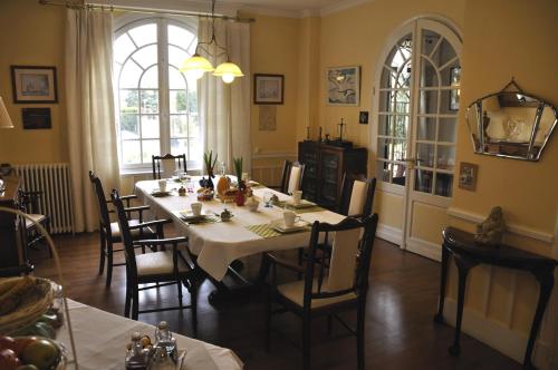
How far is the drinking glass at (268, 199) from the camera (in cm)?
396.0
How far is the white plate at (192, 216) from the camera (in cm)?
324.6
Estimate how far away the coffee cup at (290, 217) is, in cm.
299.6
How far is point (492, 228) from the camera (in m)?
2.809
